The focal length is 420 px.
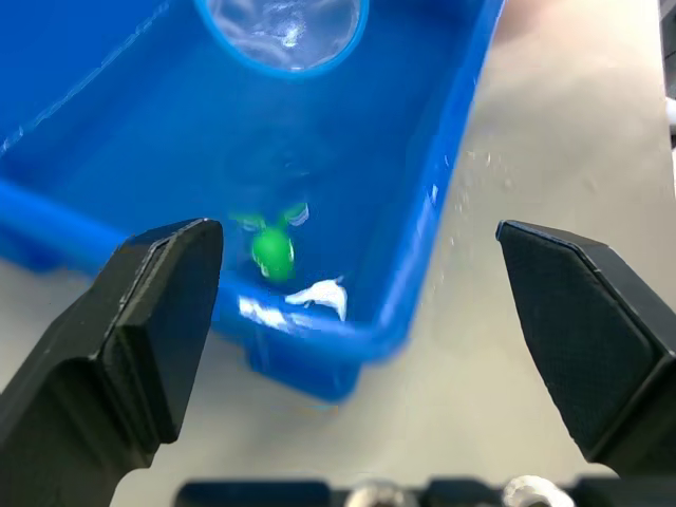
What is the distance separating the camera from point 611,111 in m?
0.333

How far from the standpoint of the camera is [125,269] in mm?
66

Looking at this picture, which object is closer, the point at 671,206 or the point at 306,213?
the point at 306,213

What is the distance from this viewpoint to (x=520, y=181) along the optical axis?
27.6 centimetres

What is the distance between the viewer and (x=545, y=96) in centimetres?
33.0

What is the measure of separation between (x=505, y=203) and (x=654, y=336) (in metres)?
0.219

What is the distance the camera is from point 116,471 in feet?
0.203

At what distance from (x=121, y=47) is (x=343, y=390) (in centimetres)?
20.2

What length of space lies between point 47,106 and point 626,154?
369 millimetres

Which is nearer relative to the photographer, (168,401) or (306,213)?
(168,401)

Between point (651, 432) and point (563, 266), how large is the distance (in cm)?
2.8

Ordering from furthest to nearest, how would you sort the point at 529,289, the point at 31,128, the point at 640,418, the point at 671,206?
1. the point at 671,206
2. the point at 31,128
3. the point at 529,289
4. the point at 640,418

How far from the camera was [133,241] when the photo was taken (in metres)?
0.073

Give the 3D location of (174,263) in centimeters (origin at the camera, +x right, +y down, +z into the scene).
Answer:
(-2.7, 0.2, 6.8)

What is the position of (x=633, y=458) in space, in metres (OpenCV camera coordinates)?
(0.044, 0.031, 0.062)

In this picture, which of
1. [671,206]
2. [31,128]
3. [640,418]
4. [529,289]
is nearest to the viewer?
[640,418]

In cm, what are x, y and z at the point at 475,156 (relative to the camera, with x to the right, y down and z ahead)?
(9.3, -6.4, 27.9)

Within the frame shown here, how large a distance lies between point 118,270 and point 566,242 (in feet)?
0.253

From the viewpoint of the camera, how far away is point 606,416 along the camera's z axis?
0.064 metres

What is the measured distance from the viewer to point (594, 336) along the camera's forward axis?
6.7cm

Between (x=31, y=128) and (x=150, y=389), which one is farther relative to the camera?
(x=31, y=128)

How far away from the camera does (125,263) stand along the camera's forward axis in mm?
67

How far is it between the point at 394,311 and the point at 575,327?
57 millimetres
